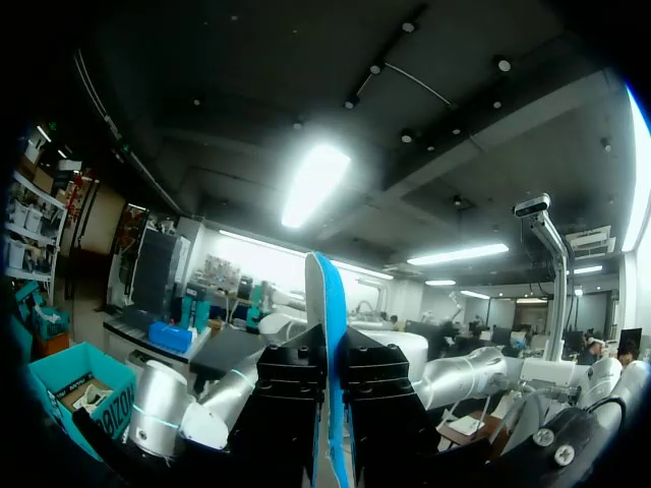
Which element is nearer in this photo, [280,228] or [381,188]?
[381,188]

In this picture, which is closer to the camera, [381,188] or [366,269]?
[381,188]

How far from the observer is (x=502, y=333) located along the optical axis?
3.147 metres

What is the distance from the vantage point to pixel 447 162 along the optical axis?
74.12 inches

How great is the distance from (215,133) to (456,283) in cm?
729.0

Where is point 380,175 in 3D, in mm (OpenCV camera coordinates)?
(679, -1149, 3016)

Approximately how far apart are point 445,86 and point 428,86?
165mm

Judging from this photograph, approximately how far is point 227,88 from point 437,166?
267.8cm

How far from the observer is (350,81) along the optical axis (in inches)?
65.34

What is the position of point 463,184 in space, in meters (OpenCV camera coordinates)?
(1.937, -1.028, 2.723)

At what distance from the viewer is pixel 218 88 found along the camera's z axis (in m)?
1.790

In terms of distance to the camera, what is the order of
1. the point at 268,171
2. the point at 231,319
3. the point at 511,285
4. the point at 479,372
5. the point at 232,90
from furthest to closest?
the point at 511,285 → the point at 231,319 → the point at 268,171 → the point at 232,90 → the point at 479,372

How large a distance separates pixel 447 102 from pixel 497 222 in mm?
2774

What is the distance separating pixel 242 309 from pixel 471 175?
548.0 cm

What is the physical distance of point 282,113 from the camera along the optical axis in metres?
2.222

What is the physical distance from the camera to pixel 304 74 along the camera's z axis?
1.638 m

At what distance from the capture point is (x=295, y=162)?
2.757 metres

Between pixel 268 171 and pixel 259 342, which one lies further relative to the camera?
pixel 268 171

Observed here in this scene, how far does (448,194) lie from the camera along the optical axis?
310.8 centimetres

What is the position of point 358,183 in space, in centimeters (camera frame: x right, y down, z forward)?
(36.1, -107.5, 322.7)

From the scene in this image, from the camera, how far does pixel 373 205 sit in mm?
3343

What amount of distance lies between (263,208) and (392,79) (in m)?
4.236

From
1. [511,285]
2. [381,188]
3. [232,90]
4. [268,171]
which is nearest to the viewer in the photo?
[232,90]
